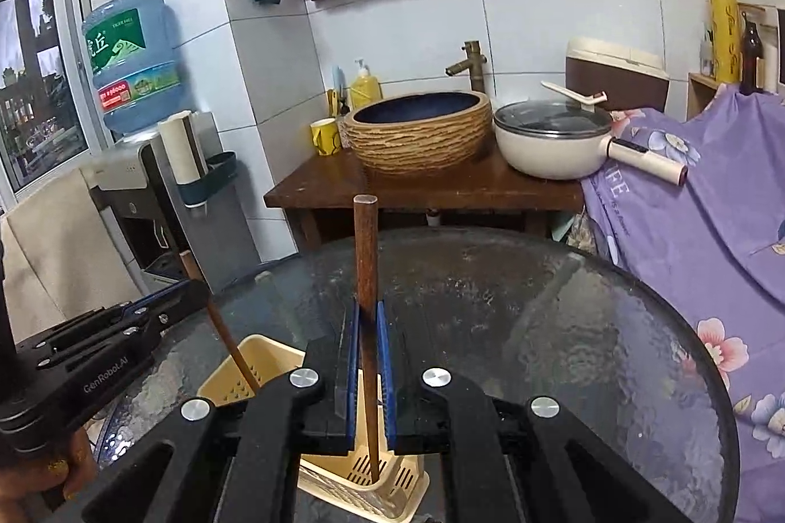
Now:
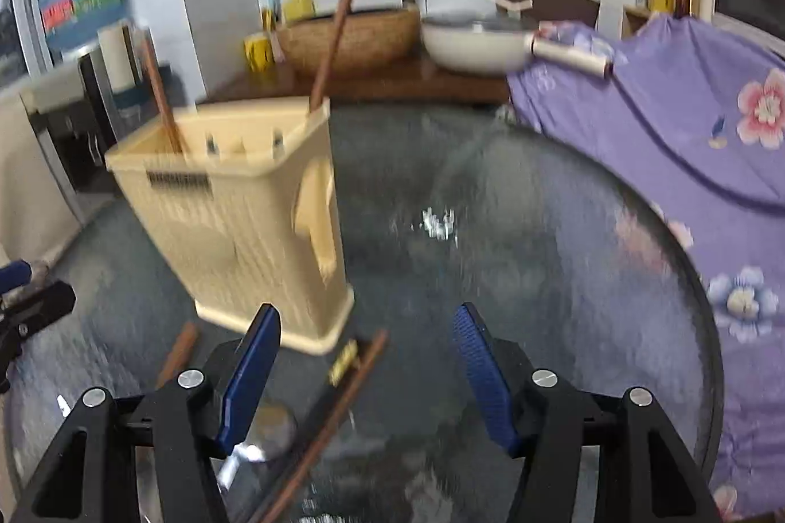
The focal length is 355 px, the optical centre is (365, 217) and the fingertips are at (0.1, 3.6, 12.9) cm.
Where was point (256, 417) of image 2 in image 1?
out of view
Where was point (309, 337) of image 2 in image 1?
[387, 516]
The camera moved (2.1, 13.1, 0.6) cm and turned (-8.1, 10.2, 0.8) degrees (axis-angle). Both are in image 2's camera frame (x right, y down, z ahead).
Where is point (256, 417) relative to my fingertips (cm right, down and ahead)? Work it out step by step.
In image 1: out of view, so can't triangulate
Estimated depth ≈ 19.6 cm
Right of the camera ≈ -7.1 cm
Down from the camera ≈ 13.1 cm
Offset = (right, down, depth) − fingertips = (-7.1, 13.1, 19.6) − (0.1, 3.6, 12.9) = (-7.2, 9.5, 6.7) cm
Between the fingers? no
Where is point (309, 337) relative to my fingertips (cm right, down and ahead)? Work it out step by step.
In image 1: (387, 516)
Lens distortion: too large to triangulate
Estimated depth ≈ 24.0 cm
Right of the camera ≈ -4.0 cm
Down from the camera ≈ 8.6 cm
Offset = (right, down, depth) − fingertips = (-4.0, 8.6, 24.0) − (0.1, 3.6, 12.9) = (-4.1, 5.0, 11.1) cm
Between the fingers? no
